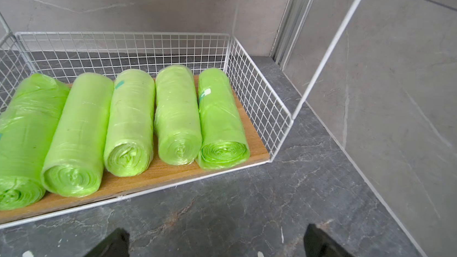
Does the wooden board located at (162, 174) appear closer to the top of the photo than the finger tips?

yes

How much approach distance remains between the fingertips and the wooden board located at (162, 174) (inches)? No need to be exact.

4 in

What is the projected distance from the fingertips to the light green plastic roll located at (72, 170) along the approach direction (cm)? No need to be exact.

7 cm

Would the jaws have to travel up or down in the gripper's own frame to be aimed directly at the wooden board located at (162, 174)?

down

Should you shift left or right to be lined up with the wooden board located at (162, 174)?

left

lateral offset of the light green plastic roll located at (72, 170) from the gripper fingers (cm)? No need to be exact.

left by 13 cm

